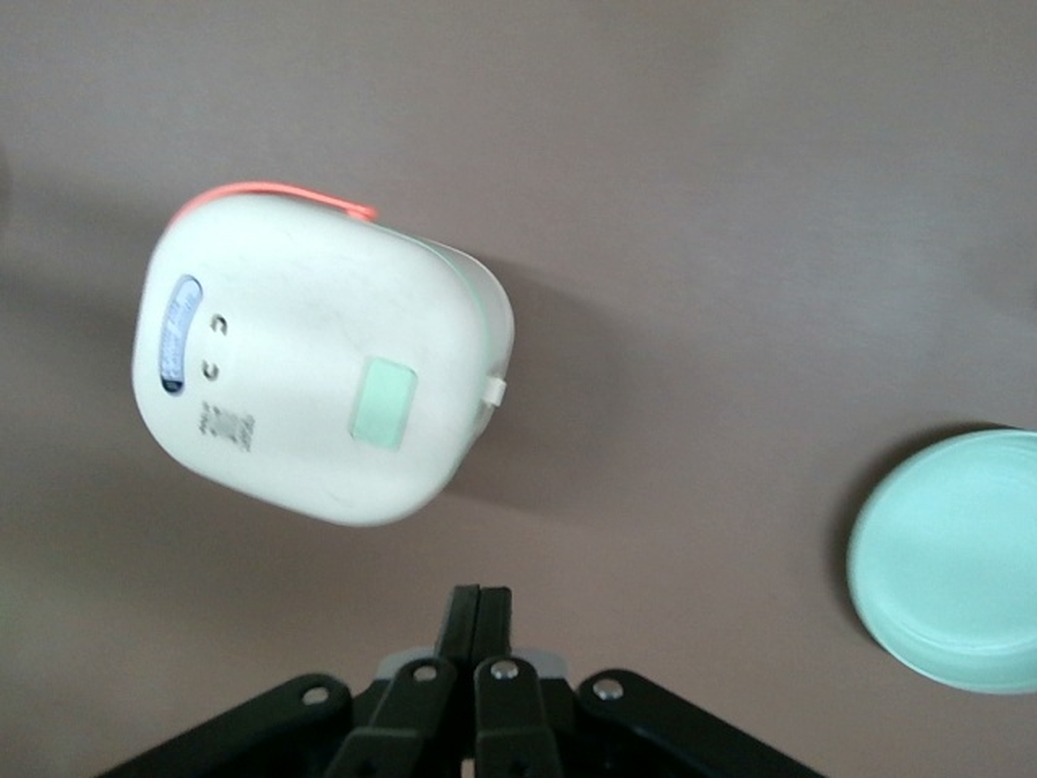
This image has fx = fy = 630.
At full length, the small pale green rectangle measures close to 44 mm.
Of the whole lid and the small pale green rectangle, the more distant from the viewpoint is the whole lid.
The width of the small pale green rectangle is 27 mm.
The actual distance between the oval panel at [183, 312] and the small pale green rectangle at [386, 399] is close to 115 mm.
